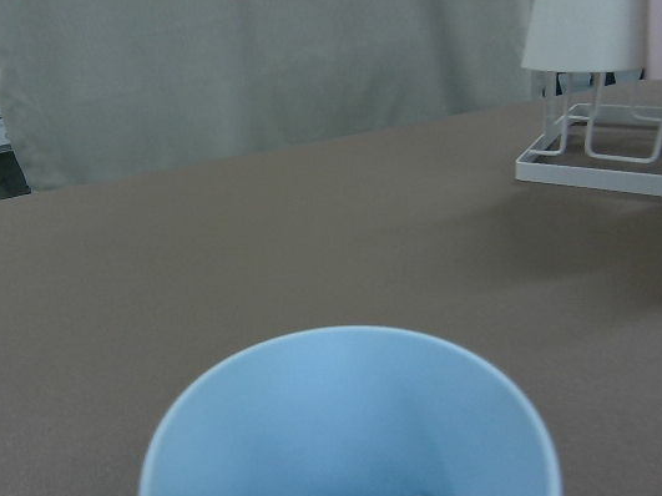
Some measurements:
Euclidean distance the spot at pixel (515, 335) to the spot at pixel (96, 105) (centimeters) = 77.1
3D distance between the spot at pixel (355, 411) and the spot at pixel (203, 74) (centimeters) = 83.2
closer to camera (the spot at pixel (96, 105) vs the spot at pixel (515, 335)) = spot at pixel (515, 335)
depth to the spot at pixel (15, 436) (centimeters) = 34.0
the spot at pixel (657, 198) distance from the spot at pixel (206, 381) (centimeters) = 45.8
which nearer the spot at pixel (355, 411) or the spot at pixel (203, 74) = spot at pixel (355, 411)
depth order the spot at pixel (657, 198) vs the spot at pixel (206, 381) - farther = spot at pixel (657, 198)
